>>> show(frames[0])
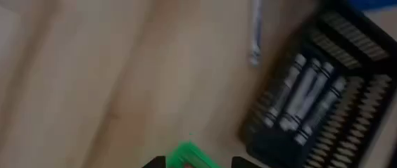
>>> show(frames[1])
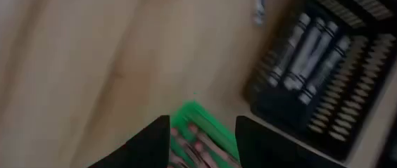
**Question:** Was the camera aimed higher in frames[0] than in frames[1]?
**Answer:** Yes

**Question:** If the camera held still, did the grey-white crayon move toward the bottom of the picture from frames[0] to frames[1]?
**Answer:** No

